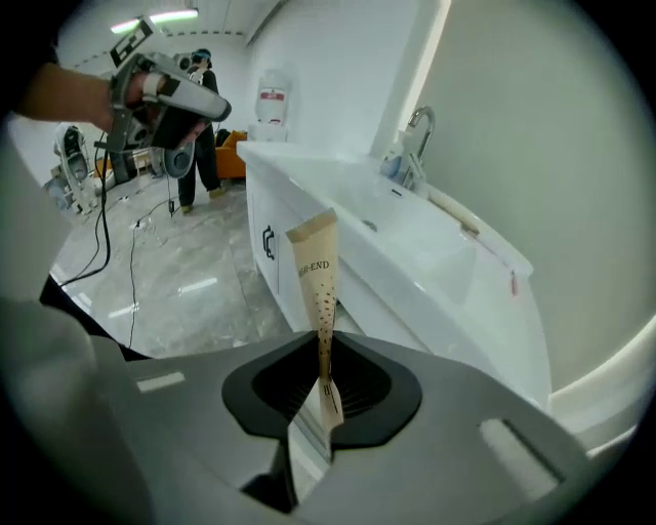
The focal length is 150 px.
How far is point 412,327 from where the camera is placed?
0.16 metres

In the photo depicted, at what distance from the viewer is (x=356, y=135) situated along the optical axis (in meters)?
0.63

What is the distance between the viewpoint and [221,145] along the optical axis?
58.88 inches

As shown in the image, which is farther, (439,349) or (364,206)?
(364,206)

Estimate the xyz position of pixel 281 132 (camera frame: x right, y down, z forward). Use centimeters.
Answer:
(-40.9, -108.9, 109.7)

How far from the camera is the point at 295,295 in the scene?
0.48 meters

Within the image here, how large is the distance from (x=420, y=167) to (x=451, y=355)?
51.7 cm

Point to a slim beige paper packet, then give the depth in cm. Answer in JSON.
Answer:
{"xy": [319, 271], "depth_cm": 11.4}

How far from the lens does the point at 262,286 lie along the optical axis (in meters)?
0.93

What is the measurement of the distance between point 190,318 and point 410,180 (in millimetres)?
1259

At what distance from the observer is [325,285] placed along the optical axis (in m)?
0.11

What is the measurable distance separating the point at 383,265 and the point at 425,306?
2.46 inches

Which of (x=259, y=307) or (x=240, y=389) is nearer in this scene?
(x=240, y=389)

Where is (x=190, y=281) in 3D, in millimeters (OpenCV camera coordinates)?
(-928, 156, 829)

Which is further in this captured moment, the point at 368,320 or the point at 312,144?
the point at 312,144

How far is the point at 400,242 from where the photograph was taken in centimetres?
46.4

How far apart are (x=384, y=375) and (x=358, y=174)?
2.147 ft

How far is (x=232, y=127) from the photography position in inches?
90.99
